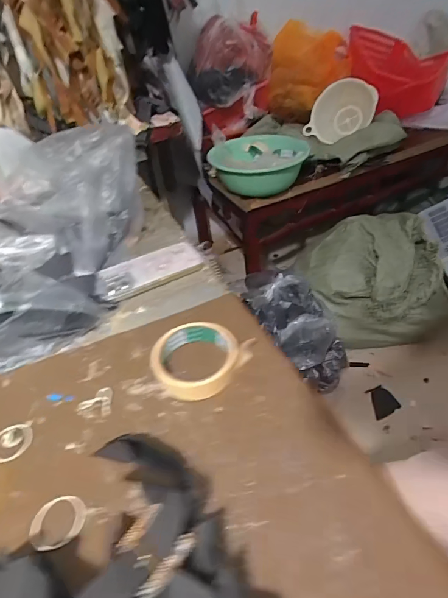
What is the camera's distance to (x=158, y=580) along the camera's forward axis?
0.767 feet

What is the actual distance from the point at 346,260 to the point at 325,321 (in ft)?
0.716

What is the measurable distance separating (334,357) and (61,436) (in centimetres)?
95.4

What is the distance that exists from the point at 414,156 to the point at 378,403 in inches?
36.25

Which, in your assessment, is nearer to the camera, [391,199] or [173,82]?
[173,82]

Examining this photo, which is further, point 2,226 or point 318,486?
point 2,226

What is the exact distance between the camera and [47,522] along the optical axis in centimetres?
31.3

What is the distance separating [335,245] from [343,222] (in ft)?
0.359

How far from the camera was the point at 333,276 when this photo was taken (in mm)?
1178

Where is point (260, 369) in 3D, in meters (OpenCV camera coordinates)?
(0.041, 0.079, 0.409)

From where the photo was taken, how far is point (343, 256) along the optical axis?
3.906 ft

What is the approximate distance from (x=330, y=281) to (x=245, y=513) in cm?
96.8

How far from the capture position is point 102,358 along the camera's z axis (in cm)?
44.0

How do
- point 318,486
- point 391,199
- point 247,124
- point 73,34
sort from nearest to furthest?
point 318,486, point 73,34, point 247,124, point 391,199

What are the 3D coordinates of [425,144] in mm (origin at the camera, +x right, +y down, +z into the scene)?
(745, -570, 1360)

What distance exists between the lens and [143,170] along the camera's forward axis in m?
1.429

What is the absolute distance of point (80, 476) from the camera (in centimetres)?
34.0

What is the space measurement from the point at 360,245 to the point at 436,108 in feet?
2.600

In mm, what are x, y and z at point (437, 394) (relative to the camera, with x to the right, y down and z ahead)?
(664, 298, 1144)

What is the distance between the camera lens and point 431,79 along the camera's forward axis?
4.533 ft

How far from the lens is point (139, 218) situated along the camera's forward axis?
69.0 cm

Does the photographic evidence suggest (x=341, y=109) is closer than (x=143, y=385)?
No

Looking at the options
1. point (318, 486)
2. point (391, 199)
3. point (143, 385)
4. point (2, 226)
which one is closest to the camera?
point (318, 486)
